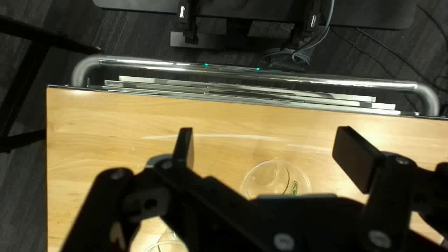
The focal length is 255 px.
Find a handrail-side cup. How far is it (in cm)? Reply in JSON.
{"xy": [271, 178], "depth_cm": 44.8}
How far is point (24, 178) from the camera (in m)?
1.308
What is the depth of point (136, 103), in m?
0.433
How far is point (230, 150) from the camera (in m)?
0.442
